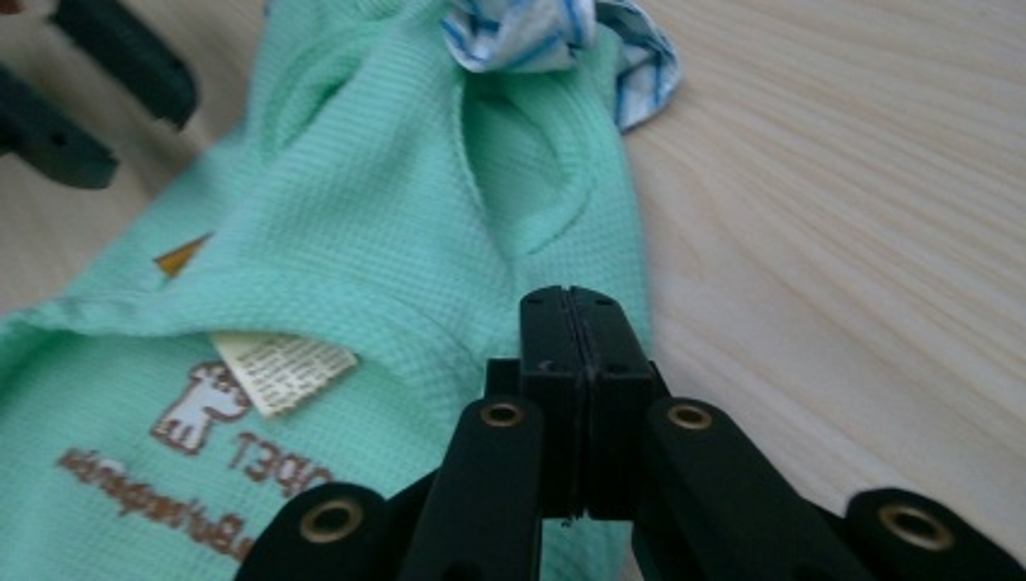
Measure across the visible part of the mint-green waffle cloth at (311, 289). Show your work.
Actual size ≈ 17.4 cm
Opposite edges: (68, 289), (644, 289)
Size in the image = 644 - 68 = 576 px
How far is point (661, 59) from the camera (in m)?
0.17
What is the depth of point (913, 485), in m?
0.12
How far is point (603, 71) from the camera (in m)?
0.16
